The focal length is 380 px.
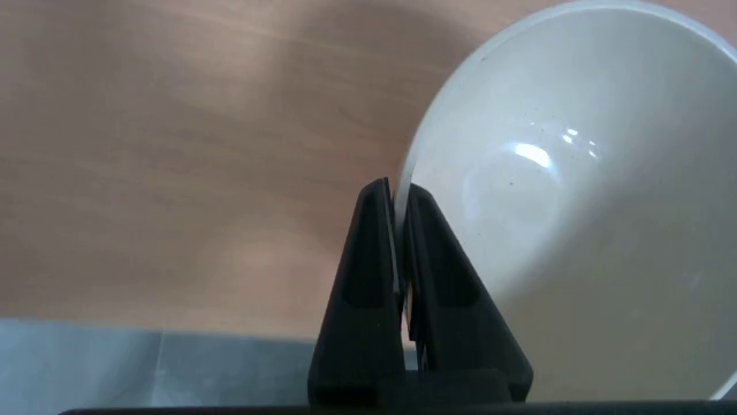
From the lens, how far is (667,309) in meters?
0.163

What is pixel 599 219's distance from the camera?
0.182 meters

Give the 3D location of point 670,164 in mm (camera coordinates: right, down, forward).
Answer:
(130, -21, 158)

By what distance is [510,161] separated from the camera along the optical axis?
6.94 inches

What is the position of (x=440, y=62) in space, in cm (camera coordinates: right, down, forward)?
(3.6, -7.3, 18.3)

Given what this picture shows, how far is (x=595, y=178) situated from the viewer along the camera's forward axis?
0.586 feet

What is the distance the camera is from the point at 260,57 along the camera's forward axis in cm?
15.8

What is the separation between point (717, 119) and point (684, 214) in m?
0.043

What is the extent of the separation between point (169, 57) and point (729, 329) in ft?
0.807

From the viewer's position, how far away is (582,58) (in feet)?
0.468

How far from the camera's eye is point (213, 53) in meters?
0.153

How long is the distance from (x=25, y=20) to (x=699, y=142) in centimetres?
26.1

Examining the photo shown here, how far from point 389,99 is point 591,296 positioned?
0.439 ft

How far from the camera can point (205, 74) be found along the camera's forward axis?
153 mm

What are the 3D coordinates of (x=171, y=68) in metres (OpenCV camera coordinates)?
(-0.079, -0.058, 0.150)

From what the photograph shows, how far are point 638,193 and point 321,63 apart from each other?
0.157 m

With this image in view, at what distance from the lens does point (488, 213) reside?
17.8cm

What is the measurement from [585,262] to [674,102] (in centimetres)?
7.9
